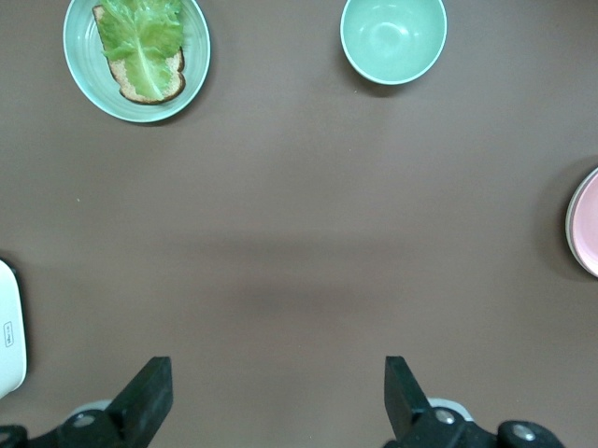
Operator: Along the viewing direction, how far away is the spot at (136, 240)?
[A] 55.9 cm
[B] 33.2 cm
[C] 94.2 cm
Robot: A
Operator: Estimate the camera's range to the spot at (502, 198).
[A] 54.3 cm
[B] 82.6 cm
Robot: A
Operator: If I'm looking through this camera, how far away is the spot at (570, 192)?
[A] 54.0 cm
[B] 29.5 cm
Robot: A
Operator: Measure the straight-line distance from the spot at (92, 151) to the spot at (518, 83).
[A] 63.1 cm
[B] 118.9 cm
[C] 224.2 cm
Robot: A
Operator: In three-dimensional space, how far apart are the spot at (547, 62) and the spot at (502, 198)?
[A] 38.2 cm
[B] 19.9 cm
Robot: B
Operator: The spot at (17, 87) is how far from the camera?
[A] 106.0 cm
[B] 52.2 cm
[C] 151.0 cm
[D] 74.4 cm
Robot: B
Operator: What distance is the spot at (518, 83) from the camera at?
[A] 89.3 cm
[B] 155.0 cm
[C] 51.4 cm
[D] 269.1 cm
Robot: C
